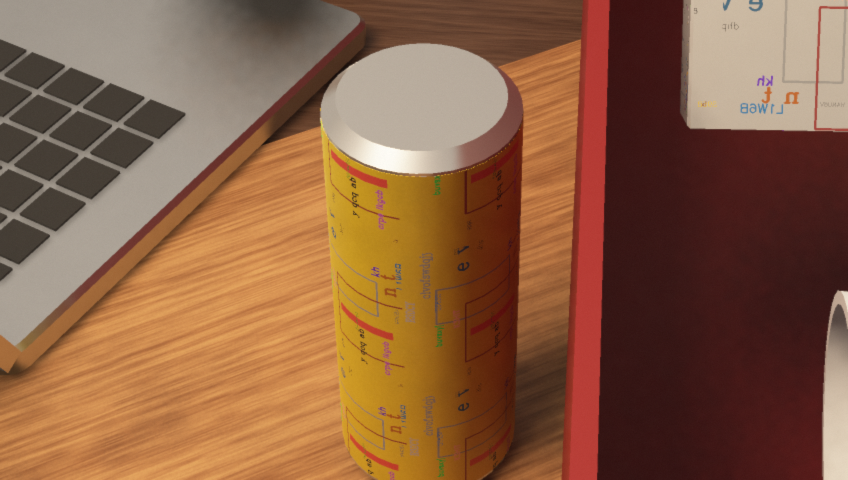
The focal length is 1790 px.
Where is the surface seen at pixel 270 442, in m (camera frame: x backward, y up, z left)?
(-0.555, -0.063, 0.048)

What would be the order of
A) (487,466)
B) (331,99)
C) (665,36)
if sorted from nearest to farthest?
1. (331,99)
2. (487,466)
3. (665,36)

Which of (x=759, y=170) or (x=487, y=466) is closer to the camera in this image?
(x=487, y=466)

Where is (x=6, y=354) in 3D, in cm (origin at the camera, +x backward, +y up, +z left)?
(-56.4, -3.6, 13.2)

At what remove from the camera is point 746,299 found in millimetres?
593

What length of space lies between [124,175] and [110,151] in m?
0.014

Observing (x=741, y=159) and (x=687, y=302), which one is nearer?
(x=687, y=302)

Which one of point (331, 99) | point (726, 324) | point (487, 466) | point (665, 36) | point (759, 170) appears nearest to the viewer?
point (331, 99)

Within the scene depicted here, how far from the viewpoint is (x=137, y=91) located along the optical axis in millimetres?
665

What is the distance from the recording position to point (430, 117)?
0.458m

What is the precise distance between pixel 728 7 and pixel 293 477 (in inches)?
7.90

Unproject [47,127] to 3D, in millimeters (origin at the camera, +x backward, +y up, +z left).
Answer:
(-649, 41, 137)

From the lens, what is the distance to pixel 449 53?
478 mm

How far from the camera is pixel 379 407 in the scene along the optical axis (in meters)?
0.513

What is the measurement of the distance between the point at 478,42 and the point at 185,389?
0.208m

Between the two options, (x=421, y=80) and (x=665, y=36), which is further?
(x=665, y=36)

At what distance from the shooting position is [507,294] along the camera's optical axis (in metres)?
0.495

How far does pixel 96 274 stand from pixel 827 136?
268 millimetres

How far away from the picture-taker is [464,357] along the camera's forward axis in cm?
49.7

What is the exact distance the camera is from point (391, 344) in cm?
49.2

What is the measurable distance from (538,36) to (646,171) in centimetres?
9.4

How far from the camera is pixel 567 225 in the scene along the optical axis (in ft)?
2.052

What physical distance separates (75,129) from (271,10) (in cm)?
9.9
